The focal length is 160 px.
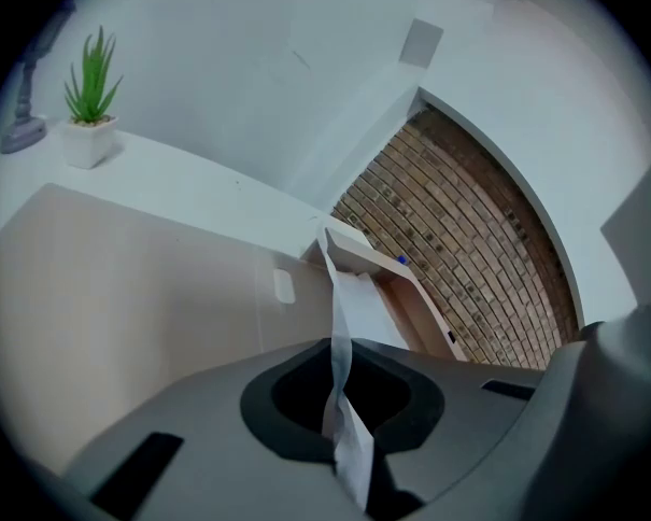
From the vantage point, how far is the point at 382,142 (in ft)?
2.202

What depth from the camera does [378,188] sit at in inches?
30.03

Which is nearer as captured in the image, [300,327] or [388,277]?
[300,327]

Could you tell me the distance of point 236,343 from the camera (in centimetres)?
9.1

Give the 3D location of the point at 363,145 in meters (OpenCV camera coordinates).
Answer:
(0.163, -0.511, 0.622)

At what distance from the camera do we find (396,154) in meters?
0.678

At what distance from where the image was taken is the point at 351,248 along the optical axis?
183mm

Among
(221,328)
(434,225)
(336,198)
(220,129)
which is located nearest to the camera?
(221,328)

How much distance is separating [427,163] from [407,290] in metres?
0.724

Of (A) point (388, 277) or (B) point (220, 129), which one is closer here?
(A) point (388, 277)

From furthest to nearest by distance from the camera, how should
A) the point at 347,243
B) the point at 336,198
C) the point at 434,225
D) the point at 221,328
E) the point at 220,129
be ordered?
the point at 336,198, the point at 434,225, the point at 220,129, the point at 347,243, the point at 221,328

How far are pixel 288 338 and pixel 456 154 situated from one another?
95.3cm

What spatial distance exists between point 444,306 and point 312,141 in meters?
1.034

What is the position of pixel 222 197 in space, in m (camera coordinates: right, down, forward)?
(-0.127, -0.077, 0.175)

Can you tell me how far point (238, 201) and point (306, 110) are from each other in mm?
534

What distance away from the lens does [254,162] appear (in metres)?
0.513

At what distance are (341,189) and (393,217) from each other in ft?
1.006

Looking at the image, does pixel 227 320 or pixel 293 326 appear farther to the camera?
pixel 293 326

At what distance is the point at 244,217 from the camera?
179 mm

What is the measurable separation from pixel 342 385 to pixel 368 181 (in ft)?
2.849

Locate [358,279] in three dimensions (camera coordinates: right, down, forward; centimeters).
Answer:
(4.8, 2.7, 22.9)

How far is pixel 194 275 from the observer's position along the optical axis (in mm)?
101

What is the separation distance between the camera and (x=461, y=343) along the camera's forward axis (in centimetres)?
71.2
